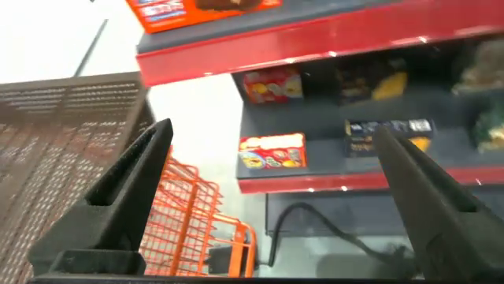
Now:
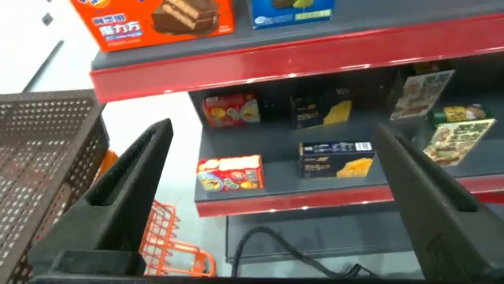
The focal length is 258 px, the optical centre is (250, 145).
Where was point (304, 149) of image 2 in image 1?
[351, 128]
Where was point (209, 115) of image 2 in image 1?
[250, 91]
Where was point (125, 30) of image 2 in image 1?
[168, 9]
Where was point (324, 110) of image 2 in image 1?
[374, 84]
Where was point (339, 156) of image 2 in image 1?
hidden
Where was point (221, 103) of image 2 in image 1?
[262, 79]
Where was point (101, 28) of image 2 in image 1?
[144, 9]
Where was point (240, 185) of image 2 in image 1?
[282, 164]
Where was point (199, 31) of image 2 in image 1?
[244, 5]
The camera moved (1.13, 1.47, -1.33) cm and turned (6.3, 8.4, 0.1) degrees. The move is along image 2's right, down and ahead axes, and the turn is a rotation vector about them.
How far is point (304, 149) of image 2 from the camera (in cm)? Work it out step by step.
In image 1: (351, 128)
Lens distortion: small
Corrected for the turn = (351, 128) rotated by (-6.3, -8.4, -0.1) degrees = (309, 156)
Disparity in y = 156 - 149 = 7 px, too small to triangulate
Estimated depth: about 58.8 cm
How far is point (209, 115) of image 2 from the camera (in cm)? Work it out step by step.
In image 1: (250, 91)
Lens distortion: small
Corrected for the turn = (250, 91) rotated by (-6.3, -8.4, -0.1) degrees = (212, 120)
Disparity in y = 120 - 115 = 5 px, too small to triangulate
Estimated depth: about 74.8 cm
